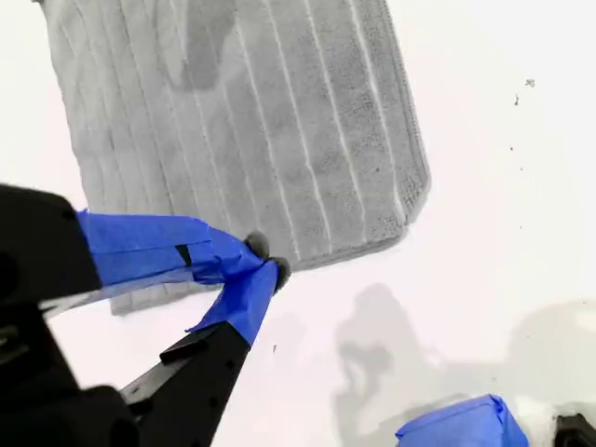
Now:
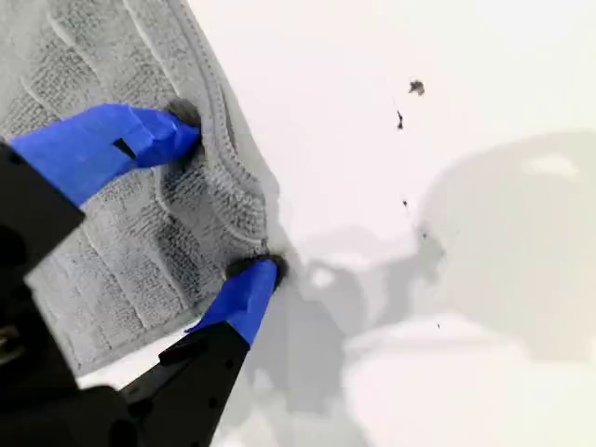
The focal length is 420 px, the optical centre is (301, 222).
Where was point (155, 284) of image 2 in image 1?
[326, 225]
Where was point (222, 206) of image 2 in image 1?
[397, 171]
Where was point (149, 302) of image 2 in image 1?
[316, 237]
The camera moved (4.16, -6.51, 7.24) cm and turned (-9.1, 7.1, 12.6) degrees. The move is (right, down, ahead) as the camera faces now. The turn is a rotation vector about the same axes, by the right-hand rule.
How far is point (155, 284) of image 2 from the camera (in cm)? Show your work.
In image 1: (326, 225)
Lens distortion: small
Corrected for the turn = (326, 225) rotated by (9.1, -7.1, -12.6) degrees = (267, 158)
Shift in y = 158 - 284 = -126 px
Pixels from centre = 158 - 222 = -64 px
Depth = (focal length * move down - pixels from centre * move ahead) / shift = (420 * (-6.51) - (-64) * 7.24) / (-126) = (-2734.2 - (-463.36)) / (-126) = -2270.84 / (-126) = 18.0 cm
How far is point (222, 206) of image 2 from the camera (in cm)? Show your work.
In image 1: (397, 171)
Lens distortion: small
Corrected for the turn = (397, 171) rotated by (9.1, -7.1, -12.6) degrees = (325, 89)
Shift in y = 89 - 206 = -117 px
Pixels from centre = 89 - 222 = -133 px
Depth = (focal length * move down - pixels from centre * move ahead) / shift = (420 * (-6.51) - (-133) * 7.24) / (-117) = (-2734.2 - (-962.92)) / (-117) = -1771.28 / (-117) = 15.1 cm
